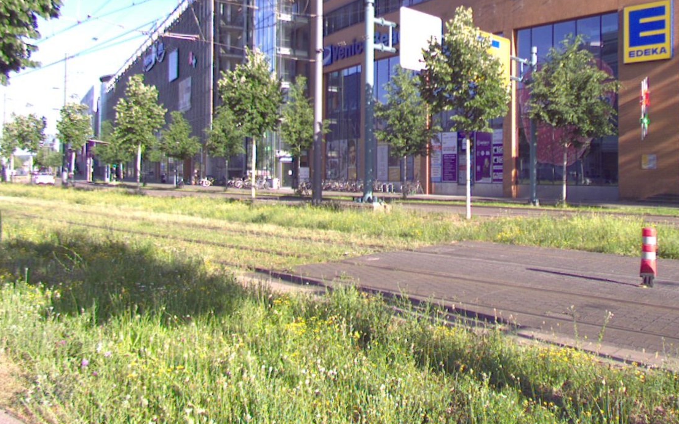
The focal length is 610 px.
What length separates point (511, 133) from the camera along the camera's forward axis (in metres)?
37.3

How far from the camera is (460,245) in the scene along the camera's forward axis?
13.9m

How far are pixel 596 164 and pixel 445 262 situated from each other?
1208 inches

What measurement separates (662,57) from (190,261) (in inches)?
1113

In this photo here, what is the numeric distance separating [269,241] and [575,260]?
7366mm

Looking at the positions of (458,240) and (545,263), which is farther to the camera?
(458,240)

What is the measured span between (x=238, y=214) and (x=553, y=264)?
13.2 m

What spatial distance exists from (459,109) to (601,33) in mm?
20511

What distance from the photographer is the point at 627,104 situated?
31610 mm

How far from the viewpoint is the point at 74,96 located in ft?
139

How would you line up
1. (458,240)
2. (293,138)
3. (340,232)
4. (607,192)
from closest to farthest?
(458,240)
(340,232)
(607,192)
(293,138)

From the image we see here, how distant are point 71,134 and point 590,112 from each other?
32.9 metres

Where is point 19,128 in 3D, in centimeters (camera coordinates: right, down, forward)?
(-3005, -777, 6091)

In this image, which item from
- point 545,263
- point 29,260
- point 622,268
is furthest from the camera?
point 545,263

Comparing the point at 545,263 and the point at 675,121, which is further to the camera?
the point at 675,121

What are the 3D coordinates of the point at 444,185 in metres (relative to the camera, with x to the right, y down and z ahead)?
(7.39, -1.75, 42.60)

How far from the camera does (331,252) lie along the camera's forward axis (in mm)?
12872

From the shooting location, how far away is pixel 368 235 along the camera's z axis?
16313 mm

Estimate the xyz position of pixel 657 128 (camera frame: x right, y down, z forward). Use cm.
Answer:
(1668, -419, 3050)

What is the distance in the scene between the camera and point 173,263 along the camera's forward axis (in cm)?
1066

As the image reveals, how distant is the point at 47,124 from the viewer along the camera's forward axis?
2033 inches

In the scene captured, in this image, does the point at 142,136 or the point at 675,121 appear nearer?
the point at 675,121

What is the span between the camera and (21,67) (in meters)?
9.89
